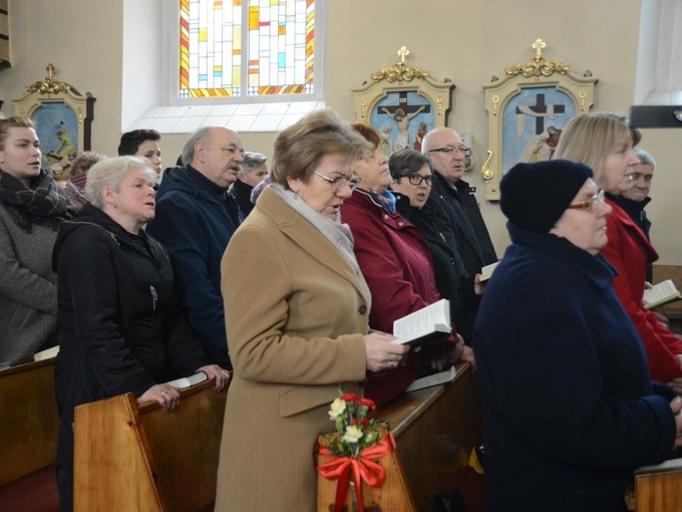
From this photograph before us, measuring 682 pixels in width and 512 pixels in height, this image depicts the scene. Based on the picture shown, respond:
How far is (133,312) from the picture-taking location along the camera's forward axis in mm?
2693

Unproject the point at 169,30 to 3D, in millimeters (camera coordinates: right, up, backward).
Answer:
(-2124, 2796, -9135)

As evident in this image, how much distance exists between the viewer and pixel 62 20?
28.8ft

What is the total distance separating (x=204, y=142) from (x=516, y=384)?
1.99 m

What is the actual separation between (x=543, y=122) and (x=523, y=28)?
0.91 m

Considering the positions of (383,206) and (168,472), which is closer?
(168,472)

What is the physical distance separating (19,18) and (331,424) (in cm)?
861

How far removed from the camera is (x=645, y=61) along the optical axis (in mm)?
6787

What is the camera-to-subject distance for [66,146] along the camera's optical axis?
876 centimetres

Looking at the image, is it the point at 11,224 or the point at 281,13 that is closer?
the point at 11,224

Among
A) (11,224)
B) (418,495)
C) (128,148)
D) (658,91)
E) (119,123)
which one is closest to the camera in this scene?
(418,495)

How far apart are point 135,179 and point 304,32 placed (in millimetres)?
6228

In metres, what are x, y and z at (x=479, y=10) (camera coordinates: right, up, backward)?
(1.33, 2.35, -7.08)

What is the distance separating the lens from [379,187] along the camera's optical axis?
2922 millimetres

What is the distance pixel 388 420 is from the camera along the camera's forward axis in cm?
242

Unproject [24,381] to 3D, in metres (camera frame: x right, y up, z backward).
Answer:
(-1.50, -0.60, -3.48)

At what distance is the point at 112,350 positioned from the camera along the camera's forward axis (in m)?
2.55

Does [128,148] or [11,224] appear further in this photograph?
[128,148]

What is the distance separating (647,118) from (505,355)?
0.67 metres

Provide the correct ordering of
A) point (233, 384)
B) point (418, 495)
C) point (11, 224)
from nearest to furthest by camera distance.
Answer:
point (233, 384) → point (418, 495) → point (11, 224)

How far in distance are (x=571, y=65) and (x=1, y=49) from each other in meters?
6.60

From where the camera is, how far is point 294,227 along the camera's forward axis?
2059 mm

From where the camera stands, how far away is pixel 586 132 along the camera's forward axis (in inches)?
103
